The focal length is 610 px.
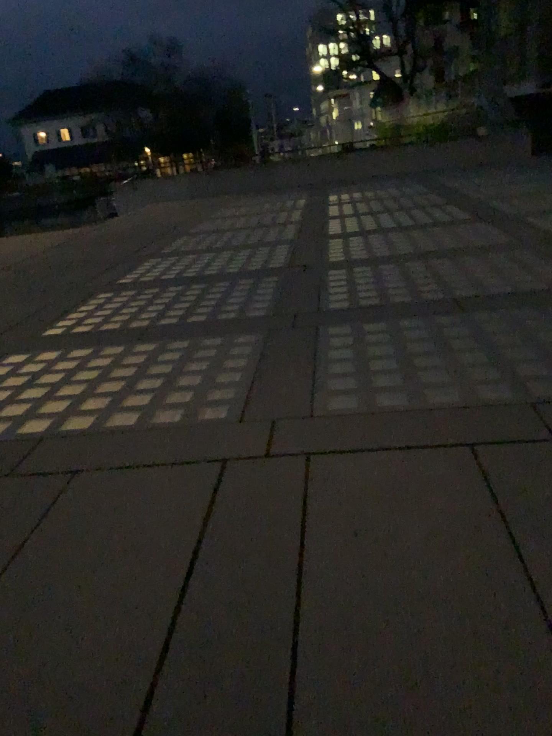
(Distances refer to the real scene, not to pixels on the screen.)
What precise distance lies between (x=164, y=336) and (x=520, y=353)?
2677 mm

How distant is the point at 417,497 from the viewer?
2443mm

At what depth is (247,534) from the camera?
235 cm

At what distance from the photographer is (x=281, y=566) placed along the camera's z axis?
2150 mm

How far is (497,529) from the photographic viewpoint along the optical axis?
219 centimetres

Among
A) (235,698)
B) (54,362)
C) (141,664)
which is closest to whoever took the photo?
(235,698)

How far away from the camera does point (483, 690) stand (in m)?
1.59

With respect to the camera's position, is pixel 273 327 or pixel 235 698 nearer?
pixel 235 698

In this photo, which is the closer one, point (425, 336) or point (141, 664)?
point (141, 664)

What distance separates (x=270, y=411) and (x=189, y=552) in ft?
4.01

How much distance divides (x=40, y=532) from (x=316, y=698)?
1432mm

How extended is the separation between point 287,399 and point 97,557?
58.9 inches

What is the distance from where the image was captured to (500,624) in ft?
5.86

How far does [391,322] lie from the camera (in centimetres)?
456

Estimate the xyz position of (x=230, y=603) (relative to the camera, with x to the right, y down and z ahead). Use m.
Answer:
(-0.15, 0.80, 2.00)

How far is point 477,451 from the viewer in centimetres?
271

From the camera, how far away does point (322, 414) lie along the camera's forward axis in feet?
10.7

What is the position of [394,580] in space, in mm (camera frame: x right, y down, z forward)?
(392, 726, 2014)

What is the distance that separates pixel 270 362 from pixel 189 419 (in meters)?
0.87

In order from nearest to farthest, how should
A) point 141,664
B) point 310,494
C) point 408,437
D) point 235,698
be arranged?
1. point 235,698
2. point 141,664
3. point 310,494
4. point 408,437

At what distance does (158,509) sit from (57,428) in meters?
1.23

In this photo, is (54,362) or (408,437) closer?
(408,437)

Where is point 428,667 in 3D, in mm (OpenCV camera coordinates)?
(422, 843, 1681)
